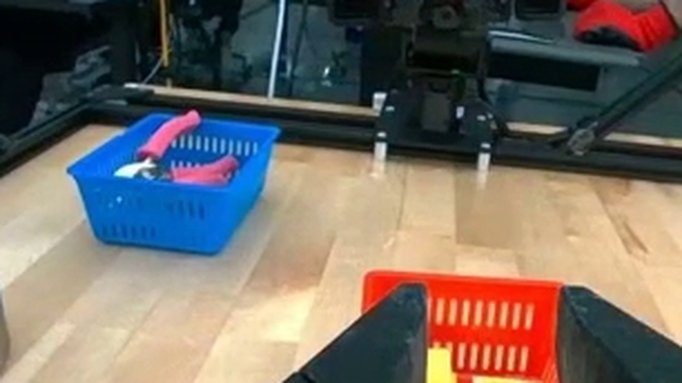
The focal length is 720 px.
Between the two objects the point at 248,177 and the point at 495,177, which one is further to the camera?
the point at 495,177

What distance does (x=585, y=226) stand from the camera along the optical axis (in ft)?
2.057

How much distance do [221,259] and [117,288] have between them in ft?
0.251

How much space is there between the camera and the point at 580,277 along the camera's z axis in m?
0.532

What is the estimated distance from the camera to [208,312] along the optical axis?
46.3 centimetres

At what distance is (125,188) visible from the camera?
514 millimetres

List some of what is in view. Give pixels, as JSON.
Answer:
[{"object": "pink-handled scissor-like tools", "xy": [208, 172]}]

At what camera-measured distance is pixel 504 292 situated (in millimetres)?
391

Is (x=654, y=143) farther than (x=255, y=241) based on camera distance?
Yes

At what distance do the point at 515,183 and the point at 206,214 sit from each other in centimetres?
33.8

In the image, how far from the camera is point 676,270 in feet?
1.809

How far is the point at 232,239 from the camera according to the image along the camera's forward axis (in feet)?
1.861

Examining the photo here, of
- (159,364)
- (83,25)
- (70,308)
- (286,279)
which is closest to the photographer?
(159,364)

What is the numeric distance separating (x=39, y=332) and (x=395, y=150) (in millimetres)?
437

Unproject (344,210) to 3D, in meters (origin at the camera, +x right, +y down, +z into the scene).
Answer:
(0.005, 0.016, 0.633)

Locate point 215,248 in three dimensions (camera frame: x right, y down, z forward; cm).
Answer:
(-8.9, 4.1, 53.3)

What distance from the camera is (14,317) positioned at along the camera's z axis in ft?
1.469

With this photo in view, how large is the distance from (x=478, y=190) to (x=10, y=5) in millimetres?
1662
